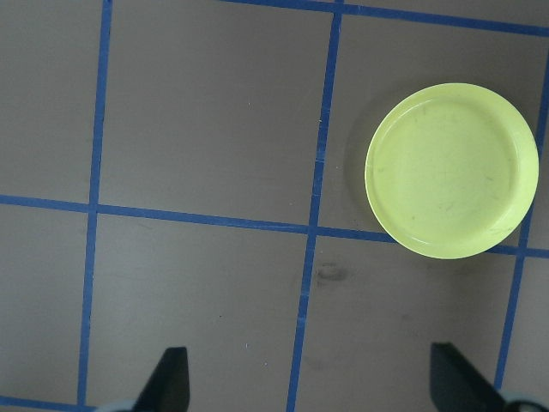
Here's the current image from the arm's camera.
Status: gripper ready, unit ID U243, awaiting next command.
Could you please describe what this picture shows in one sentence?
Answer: A round yellow plate lies on a grey surface marked with a grid of blue lines, with dark gripper fingers visible at the bottom edge.
Estimate the camera's range to the yellow plate seen at 452,170. A rough figure will do.
Answer: 43 cm
Compute the depth of the point at 413,53 in camera coordinates. A rough figure will do.
Answer: 42 cm
How far off is the point at 486,315 from whoever took this picture? A rough figure will do.
Answer: 45 cm
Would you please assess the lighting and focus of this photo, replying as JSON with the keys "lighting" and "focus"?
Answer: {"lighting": "dim and fairly even", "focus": "mostly sharp, with the objects at the bottom edge blurred"}
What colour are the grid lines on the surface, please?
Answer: Dark blue
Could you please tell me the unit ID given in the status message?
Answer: The unit ID is U243.
How far from the yellow plate seen at 452,170 is the point at 486,315? A rough figure will do.
Answer: 17 cm
